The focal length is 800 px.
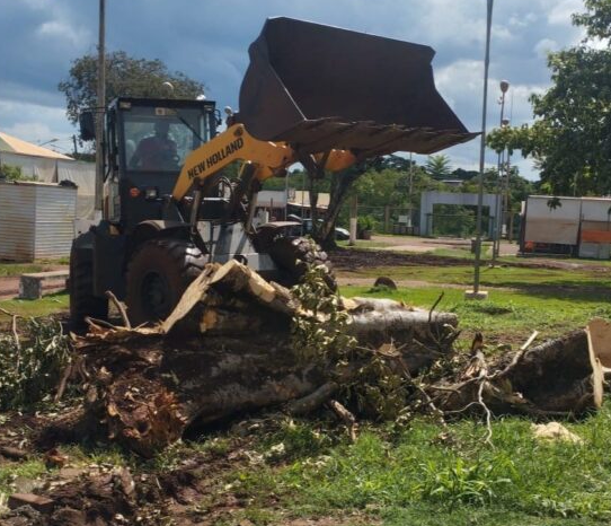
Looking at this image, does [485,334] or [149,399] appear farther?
[485,334]

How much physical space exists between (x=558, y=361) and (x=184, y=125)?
19.2 ft

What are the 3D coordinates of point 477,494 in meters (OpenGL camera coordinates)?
(0.98, -1.32, -4.63)

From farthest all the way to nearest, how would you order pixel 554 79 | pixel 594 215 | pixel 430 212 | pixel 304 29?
1. pixel 430 212
2. pixel 594 215
3. pixel 554 79
4. pixel 304 29

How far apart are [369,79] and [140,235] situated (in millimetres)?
3402

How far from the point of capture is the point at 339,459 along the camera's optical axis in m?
5.53

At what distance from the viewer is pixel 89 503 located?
14.5 ft

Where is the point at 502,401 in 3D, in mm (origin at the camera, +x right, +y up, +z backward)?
(1624, -1140, -6716)

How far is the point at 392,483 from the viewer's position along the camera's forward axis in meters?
4.96

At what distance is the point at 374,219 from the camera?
61.3 meters

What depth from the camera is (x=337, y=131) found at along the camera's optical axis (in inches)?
290

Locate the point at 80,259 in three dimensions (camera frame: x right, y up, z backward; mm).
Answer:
(-3132, 55, -11014)

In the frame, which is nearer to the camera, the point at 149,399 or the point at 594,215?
the point at 149,399

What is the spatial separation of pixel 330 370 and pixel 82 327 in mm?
5344

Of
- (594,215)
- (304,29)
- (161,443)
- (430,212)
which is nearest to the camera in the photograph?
(161,443)

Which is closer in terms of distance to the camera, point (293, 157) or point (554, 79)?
point (293, 157)

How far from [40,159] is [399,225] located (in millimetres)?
33569

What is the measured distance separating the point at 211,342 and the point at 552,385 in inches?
114

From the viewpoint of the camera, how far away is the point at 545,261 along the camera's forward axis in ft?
117

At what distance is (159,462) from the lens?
18.1 ft

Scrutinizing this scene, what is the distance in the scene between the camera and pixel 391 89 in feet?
26.8

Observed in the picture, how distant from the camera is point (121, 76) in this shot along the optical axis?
154 feet

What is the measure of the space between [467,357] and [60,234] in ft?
71.2
